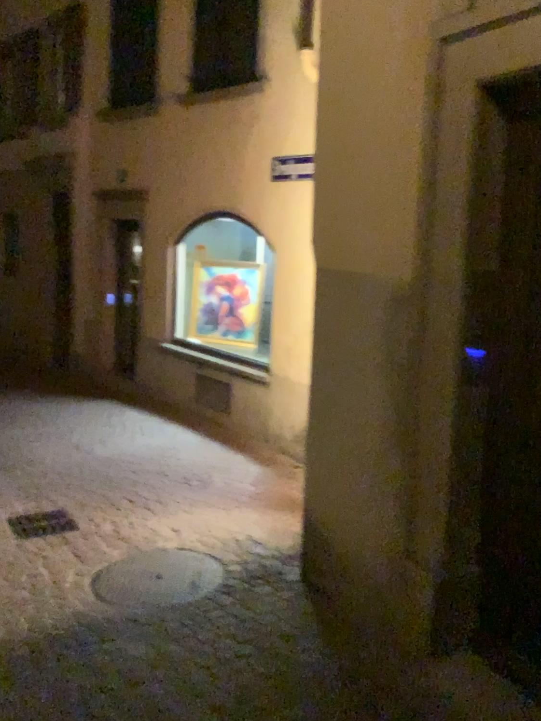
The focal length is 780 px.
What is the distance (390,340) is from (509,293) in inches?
24.7

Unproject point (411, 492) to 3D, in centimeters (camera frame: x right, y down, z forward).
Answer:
(60, 56, 334)

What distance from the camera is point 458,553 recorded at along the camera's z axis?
3238 mm

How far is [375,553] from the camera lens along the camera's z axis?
12.0 feet

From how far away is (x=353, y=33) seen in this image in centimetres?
369

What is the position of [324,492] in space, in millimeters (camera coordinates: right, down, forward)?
(283, 685, 4097)

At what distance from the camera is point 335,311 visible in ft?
12.6

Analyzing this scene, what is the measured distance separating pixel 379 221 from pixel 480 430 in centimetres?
113

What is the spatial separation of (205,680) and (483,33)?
2.75m

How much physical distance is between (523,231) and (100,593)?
108 inches

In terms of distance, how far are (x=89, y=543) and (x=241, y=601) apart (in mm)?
1243

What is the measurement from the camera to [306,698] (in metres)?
3.09

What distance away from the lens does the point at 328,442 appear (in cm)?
402

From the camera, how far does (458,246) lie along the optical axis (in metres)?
2.99

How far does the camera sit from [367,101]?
3650 millimetres

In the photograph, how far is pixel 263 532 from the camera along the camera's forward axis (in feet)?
16.3

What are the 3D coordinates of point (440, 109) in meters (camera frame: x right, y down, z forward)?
(0.69, -1.03, 3.11)
